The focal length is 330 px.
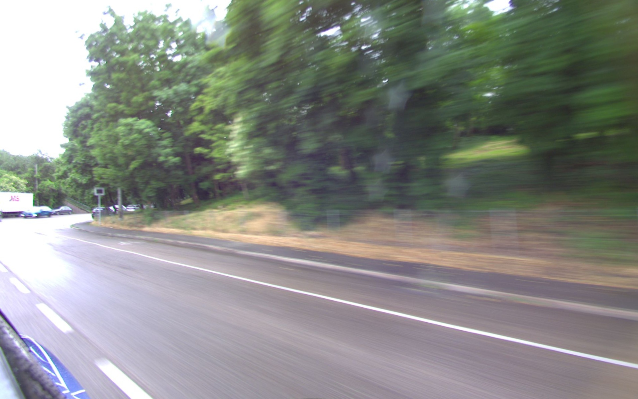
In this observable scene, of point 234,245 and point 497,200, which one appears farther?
point 234,245

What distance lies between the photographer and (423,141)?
8.61m

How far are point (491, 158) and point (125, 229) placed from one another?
2404 centimetres

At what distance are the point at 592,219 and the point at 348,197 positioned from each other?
30.4 feet

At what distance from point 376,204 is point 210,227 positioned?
337 inches

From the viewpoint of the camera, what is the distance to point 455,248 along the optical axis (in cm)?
818

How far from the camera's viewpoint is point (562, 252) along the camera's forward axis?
6.76 meters

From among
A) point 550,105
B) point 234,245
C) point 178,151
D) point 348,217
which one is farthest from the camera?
point 178,151

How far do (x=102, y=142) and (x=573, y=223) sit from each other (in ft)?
80.2

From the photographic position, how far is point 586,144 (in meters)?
8.66

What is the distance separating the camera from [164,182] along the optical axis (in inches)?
815

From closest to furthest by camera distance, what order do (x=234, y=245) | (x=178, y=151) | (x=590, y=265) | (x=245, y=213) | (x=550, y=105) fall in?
1. (x=590, y=265)
2. (x=550, y=105)
3. (x=234, y=245)
4. (x=245, y=213)
5. (x=178, y=151)

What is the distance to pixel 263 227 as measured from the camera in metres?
13.9

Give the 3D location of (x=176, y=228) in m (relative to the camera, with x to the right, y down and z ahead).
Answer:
(-7.65, 1.60, 18.40)

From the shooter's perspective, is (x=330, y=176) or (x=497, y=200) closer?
(x=497, y=200)

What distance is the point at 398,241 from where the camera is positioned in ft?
30.3

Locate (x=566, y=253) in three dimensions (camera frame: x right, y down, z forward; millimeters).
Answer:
(5108, 1077, 6717)

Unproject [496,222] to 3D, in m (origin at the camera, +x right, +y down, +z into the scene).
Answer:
(4.70, 0.60, 8.55)

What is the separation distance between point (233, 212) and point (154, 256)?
23.1 feet

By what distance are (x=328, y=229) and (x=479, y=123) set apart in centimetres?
553

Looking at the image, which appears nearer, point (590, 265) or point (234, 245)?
point (590, 265)

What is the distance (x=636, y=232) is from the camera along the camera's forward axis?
6634mm

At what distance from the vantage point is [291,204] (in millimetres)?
12258
